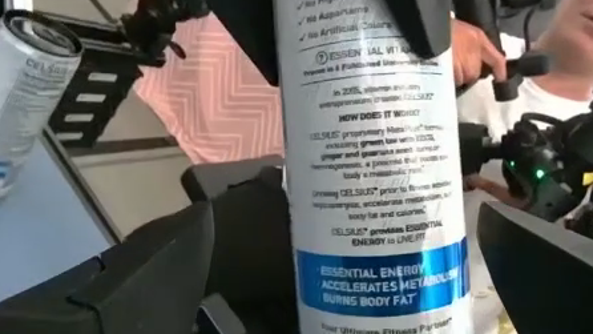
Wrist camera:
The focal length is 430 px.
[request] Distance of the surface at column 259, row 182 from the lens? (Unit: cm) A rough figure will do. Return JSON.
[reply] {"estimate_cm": 66}
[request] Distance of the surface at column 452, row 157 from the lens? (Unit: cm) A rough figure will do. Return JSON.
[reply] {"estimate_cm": 9}
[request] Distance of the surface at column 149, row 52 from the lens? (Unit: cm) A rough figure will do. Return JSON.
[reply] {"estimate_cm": 58}
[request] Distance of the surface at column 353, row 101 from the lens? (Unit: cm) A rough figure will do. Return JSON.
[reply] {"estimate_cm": 9}
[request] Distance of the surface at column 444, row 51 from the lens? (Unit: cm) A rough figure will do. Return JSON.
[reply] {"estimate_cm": 9}
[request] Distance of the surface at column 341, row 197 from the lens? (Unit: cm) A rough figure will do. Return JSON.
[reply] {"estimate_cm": 9}
